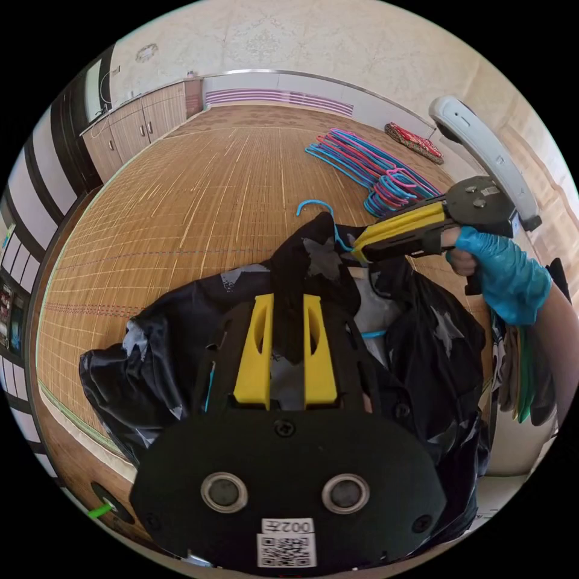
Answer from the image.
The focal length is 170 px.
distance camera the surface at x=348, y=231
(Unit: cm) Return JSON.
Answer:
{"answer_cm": 32.9}
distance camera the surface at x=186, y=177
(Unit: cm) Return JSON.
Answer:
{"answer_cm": 37.0}
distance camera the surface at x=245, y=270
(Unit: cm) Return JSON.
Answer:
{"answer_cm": 25.5}
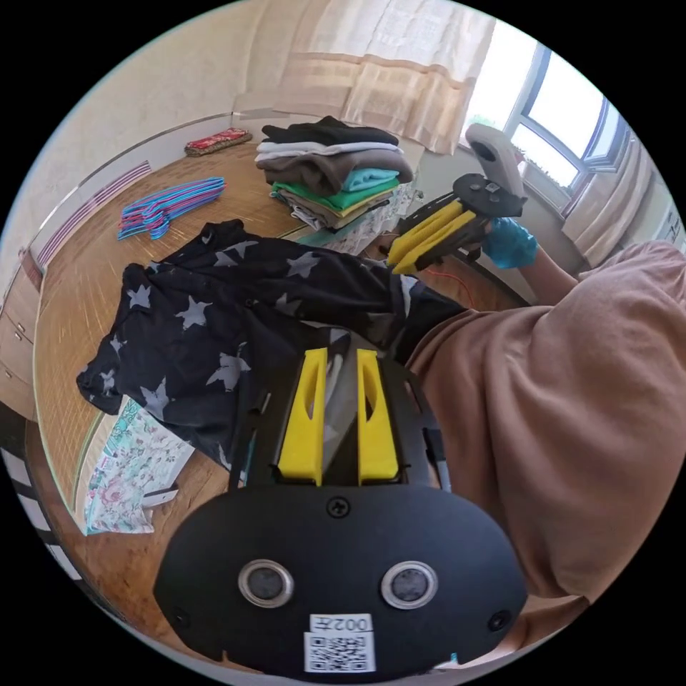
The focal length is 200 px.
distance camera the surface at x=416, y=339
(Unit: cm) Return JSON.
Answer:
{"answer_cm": 33.8}
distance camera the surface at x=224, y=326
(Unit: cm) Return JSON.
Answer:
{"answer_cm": 39.3}
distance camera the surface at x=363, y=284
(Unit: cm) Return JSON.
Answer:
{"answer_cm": 41.1}
